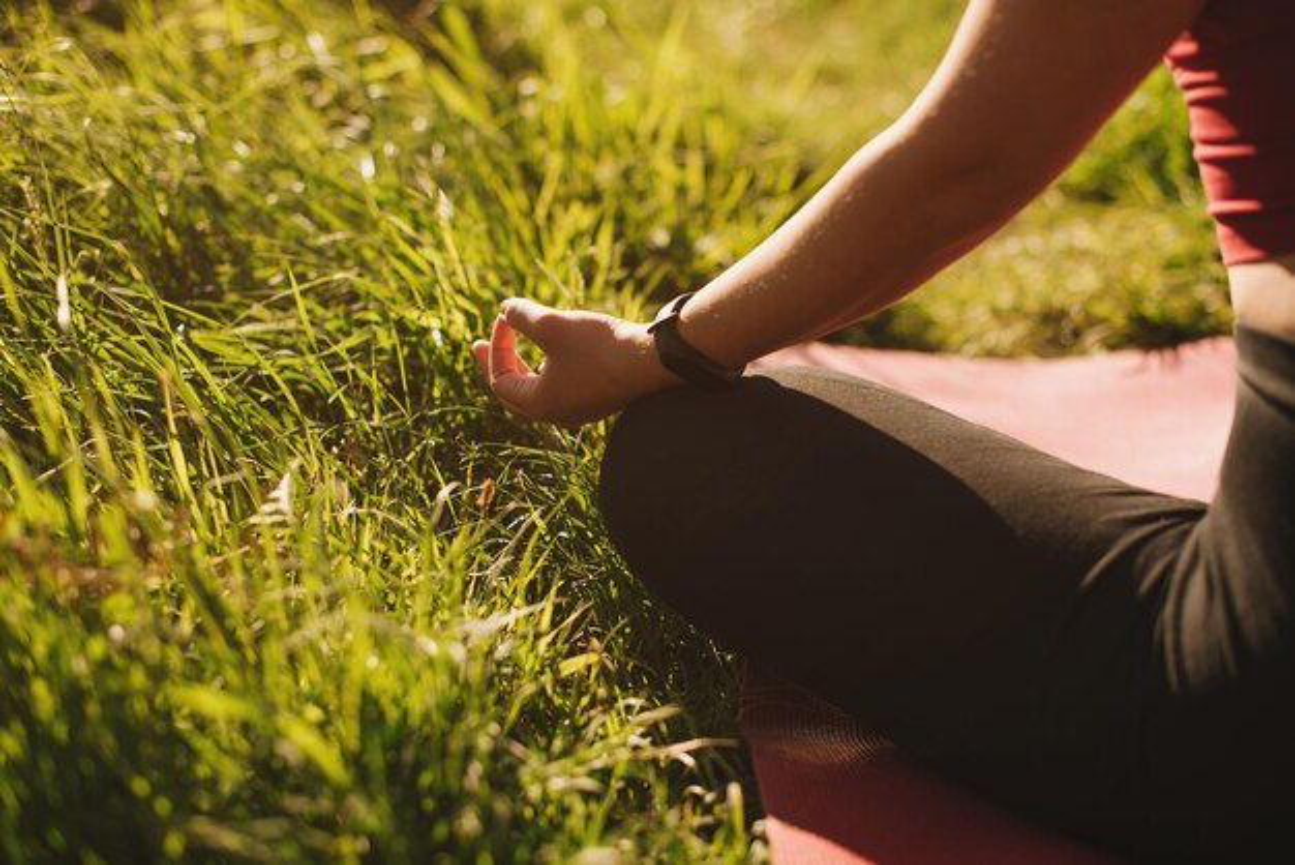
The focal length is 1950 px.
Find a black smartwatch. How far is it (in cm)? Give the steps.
Location: (687, 352)
Edges: (656, 315), (723, 390)
Size in the image = sqrt((723 - 656)^2 + (390 - 315)^2) = 101 px
Physical size: about 5.8 cm
Depth = focal length * physical size / size in the image = 1950 * 5.8 / 101 = 112.0 cm
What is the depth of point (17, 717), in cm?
101.0
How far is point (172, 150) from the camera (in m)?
1.543
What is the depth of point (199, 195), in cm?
152.9
